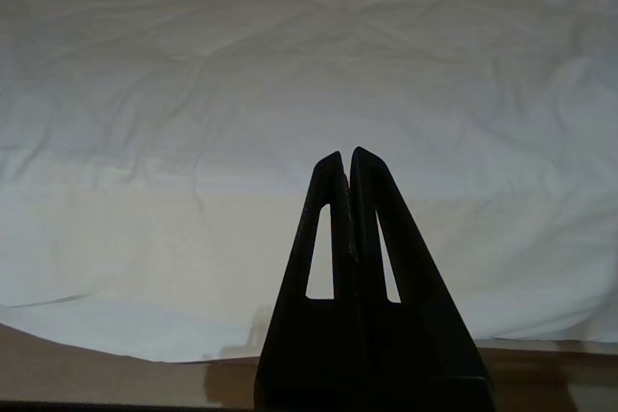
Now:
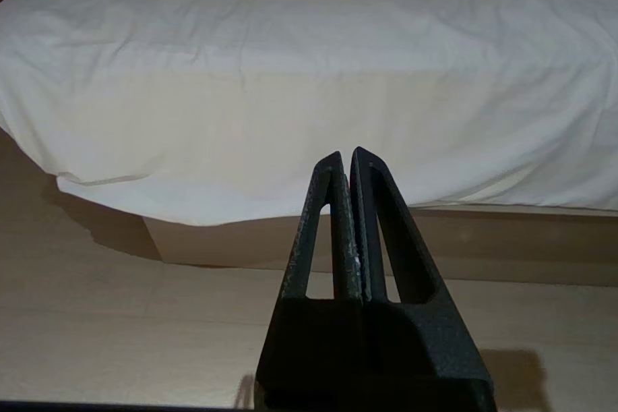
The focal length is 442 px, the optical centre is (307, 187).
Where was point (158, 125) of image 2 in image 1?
[91, 249]
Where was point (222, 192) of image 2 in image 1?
[183, 323]
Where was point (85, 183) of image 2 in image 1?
[9, 306]
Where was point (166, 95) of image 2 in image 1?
[97, 218]
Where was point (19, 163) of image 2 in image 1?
out of view
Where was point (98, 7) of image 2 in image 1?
[6, 95]
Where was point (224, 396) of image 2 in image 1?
out of view
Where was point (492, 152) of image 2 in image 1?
[542, 292]
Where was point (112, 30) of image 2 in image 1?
[21, 130]
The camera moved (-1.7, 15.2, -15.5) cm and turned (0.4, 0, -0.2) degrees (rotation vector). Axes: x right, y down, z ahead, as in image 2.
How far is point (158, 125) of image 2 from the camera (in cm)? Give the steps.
Same point in image 1: (91, 249)
Lens distortion: small
Without the rotation = (91, 249) rotated by (-0.4, 0, 0.2) degrees = (91, 251)
Disparity in y = 251 - 125 = 126 px
Pixels from centre = 251 - 187 = 64 px
Depth = (focal length * move down - pixels from centre * move ahead) / disparity = (442 * 15.2 - 64 * (-15.5)) / 126 = (6718.4 - (-992)) / 126 = 7710.4 / 126 = 61.2 cm
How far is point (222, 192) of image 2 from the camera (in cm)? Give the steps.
Same point in image 1: (183, 323)
Lens distortion: small
Without the rotation = (183, 323) rotated by (-0.4, 0, 0.2) degrees = (182, 326)
Disparity in y = 326 - 192 = 134 px
Pixels from centre = 326 - 187 = 139 px
Depth = (focal length * move down - pixels from centre * move ahead) / disparity = (442 * 15.2 - 139 * (-15.5)) / 134 = (6718.4 - (-2154.5)) / 134 = 8872.9 / 134 = 66.2 cm
